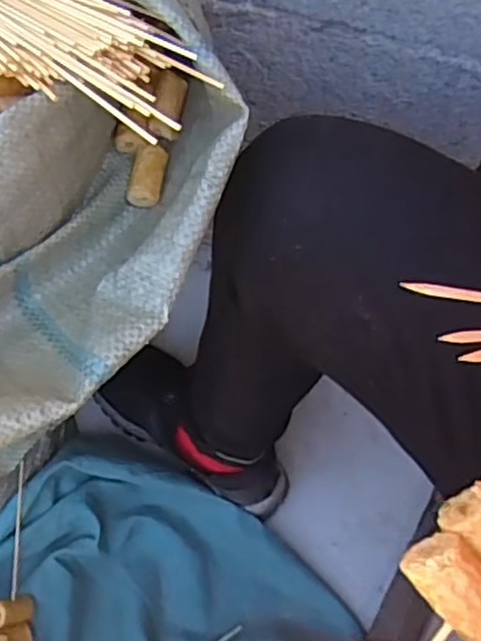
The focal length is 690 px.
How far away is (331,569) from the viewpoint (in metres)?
0.722

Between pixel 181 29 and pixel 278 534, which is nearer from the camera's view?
pixel 181 29

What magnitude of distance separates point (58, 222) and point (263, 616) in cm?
49.6

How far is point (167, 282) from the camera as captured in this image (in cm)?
33.9

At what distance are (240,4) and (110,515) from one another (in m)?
0.499

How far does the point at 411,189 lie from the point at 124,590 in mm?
501

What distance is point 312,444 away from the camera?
0.780 m

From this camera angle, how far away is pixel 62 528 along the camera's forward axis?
0.677m

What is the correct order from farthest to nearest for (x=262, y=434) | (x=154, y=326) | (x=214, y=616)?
(x=214, y=616)
(x=262, y=434)
(x=154, y=326)

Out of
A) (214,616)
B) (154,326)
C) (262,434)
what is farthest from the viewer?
(214,616)

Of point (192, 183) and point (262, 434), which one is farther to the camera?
point (262, 434)

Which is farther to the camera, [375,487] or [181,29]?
[375,487]

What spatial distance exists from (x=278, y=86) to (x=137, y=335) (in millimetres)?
364

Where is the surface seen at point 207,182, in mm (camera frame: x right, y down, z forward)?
(-18, -71, 346)

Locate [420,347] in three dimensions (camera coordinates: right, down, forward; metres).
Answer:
(0.092, 0.012, 0.383)

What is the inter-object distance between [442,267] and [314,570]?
1.432 feet

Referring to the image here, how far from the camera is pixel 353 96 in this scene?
60.2 cm

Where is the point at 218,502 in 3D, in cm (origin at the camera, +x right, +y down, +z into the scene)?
(-2.6, 17.6, 70.8)

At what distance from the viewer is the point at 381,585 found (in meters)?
0.718

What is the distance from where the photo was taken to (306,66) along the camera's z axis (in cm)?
58.4

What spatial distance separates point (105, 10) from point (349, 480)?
568mm

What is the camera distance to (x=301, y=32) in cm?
55.4

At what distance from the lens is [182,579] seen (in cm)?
70.4
